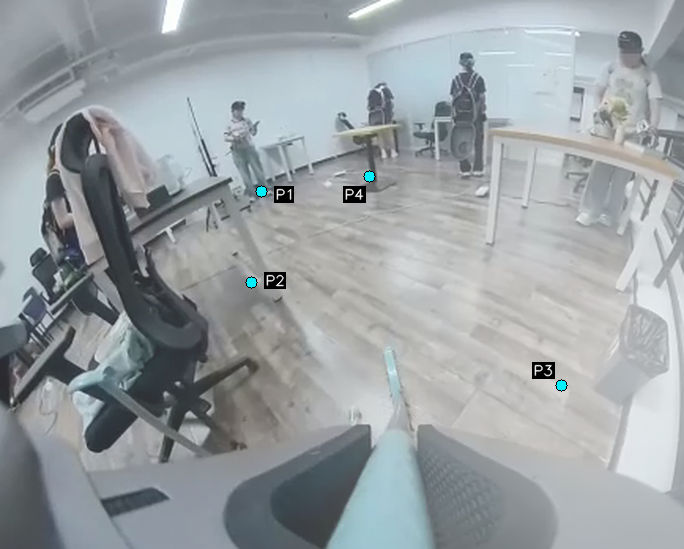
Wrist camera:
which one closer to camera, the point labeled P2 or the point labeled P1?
the point labeled P2
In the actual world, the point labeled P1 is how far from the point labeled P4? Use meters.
about 1.92 m
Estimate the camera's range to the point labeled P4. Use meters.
about 3.70 m
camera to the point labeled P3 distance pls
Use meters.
about 0.61 m
